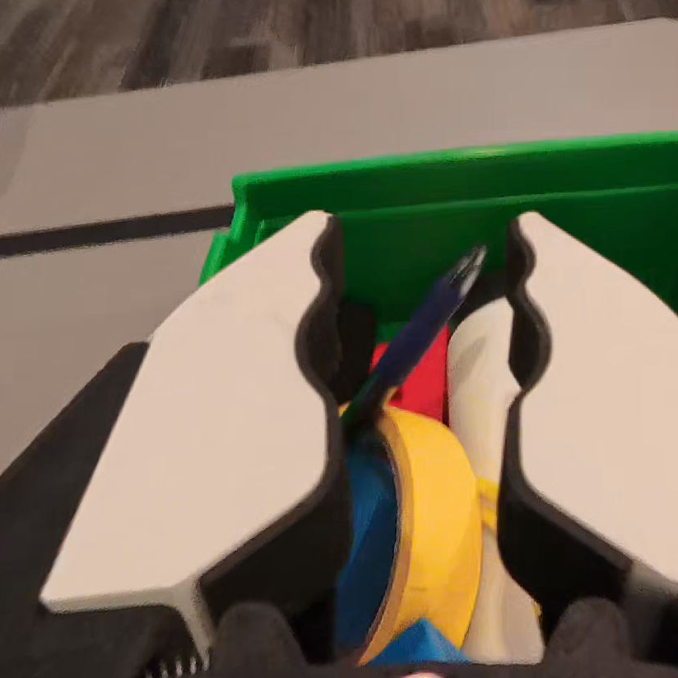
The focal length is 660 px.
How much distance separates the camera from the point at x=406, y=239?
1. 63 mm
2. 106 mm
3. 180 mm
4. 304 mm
4
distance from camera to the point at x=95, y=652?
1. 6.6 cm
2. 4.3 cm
1
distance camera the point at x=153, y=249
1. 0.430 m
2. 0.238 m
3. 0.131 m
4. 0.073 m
1
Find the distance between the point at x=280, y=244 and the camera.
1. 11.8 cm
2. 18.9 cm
1
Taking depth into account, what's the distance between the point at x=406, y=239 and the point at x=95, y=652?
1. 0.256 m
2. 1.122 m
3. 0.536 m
1
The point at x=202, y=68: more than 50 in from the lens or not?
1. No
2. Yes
2
